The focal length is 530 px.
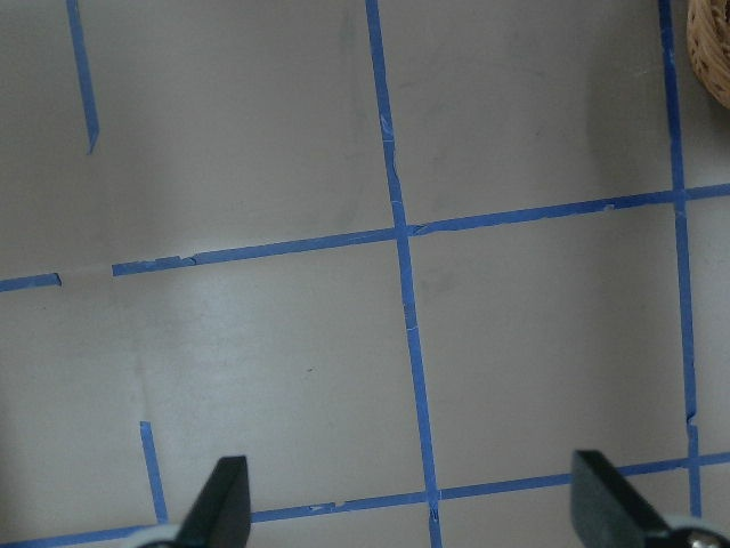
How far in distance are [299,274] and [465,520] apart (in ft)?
0.883

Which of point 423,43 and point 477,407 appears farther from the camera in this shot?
point 477,407

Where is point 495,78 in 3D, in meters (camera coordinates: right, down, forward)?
(0.105, -0.161, 0.436)

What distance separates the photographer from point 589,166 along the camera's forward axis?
444 millimetres

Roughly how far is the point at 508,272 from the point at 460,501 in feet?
0.697

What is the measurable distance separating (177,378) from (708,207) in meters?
0.481

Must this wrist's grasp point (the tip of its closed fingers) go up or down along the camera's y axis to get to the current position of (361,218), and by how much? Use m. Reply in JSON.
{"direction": "up", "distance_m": 0.105}

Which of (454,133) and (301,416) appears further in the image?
(301,416)

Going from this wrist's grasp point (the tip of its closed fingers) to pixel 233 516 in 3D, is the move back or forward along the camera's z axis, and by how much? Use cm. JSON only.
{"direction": "back", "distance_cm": 3.0}

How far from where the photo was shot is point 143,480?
1.570ft

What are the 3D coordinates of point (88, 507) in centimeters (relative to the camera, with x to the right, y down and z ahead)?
(-25.5, 21.3, 48.2)

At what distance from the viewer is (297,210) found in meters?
0.449

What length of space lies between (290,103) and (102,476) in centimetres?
37.1

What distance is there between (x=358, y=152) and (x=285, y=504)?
31.9 cm

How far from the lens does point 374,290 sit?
0.457m

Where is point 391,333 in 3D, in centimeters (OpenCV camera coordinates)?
(2.1, 5.2, 46.1)

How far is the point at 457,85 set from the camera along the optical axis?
0.436 metres

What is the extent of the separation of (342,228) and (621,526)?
1.169ft

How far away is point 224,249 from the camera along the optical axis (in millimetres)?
453

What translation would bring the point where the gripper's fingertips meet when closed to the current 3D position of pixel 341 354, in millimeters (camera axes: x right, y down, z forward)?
(-34, 13, 304)

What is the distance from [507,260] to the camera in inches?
17.86

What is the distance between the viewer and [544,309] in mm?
459

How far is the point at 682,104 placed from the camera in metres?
0.438

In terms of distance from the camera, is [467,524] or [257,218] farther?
[467,524]

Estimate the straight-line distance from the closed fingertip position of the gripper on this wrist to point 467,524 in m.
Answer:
0.374
